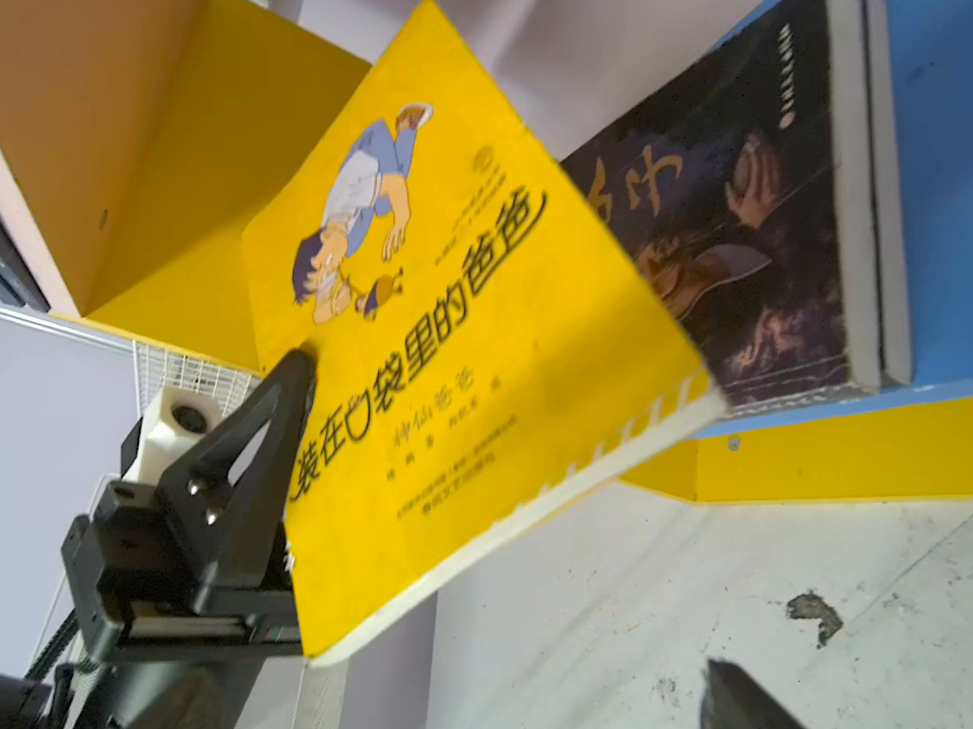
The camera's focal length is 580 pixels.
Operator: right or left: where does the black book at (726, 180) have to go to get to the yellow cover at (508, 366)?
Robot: left
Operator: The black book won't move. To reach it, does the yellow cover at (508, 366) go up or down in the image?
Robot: up
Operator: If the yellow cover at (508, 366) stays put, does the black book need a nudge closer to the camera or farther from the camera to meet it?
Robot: closer
